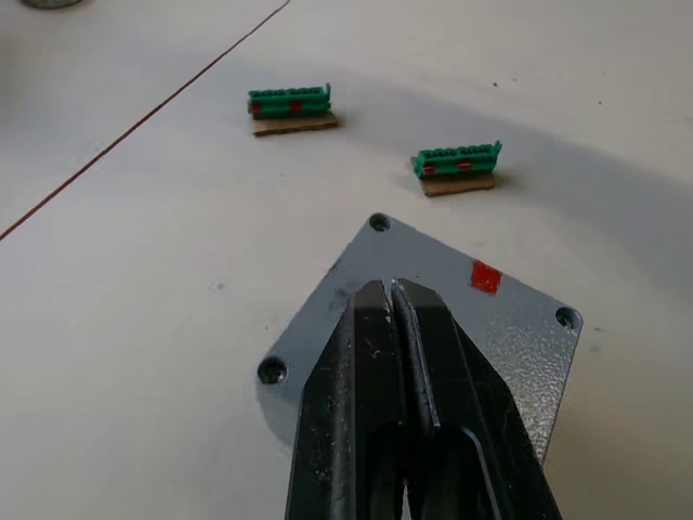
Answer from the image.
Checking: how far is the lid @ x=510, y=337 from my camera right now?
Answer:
roughly 127 mm
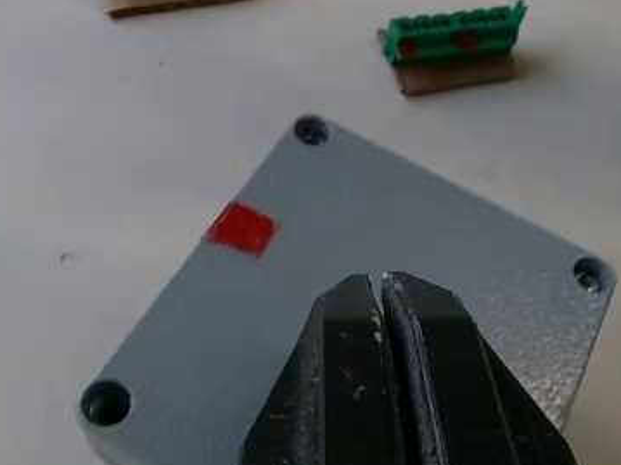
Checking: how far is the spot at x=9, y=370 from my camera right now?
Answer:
roughly 161 mm
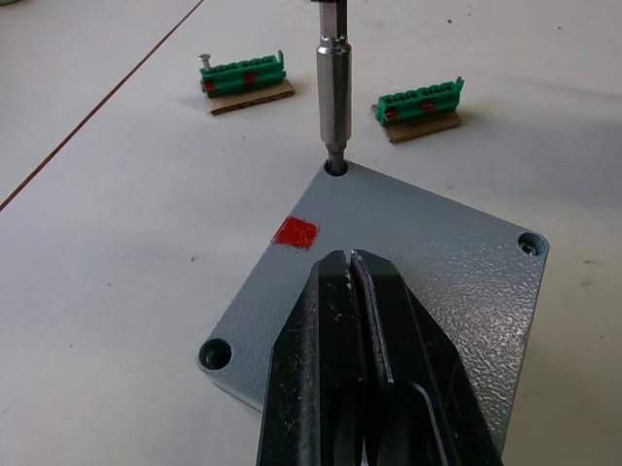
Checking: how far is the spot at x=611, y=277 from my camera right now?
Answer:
roughly 160 mm
